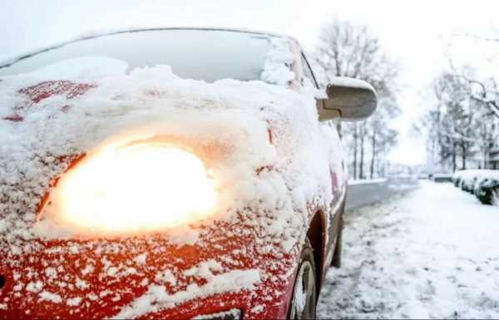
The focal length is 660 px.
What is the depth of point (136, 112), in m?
1.647
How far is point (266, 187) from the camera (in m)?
1.573
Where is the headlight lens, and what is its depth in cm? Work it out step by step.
Pixel: (134, 189)
Endpoints: (51, 198), (212, 183)
Size in pixels = √((212 − 51)² + (198 − 183)²) = 162 px
Real size ≈ 38.0 cm
Distance = focal length × real size ÷ size in pixels = 660 × 38.0 ÷ 162 = 154.8 cm
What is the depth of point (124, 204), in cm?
152.7
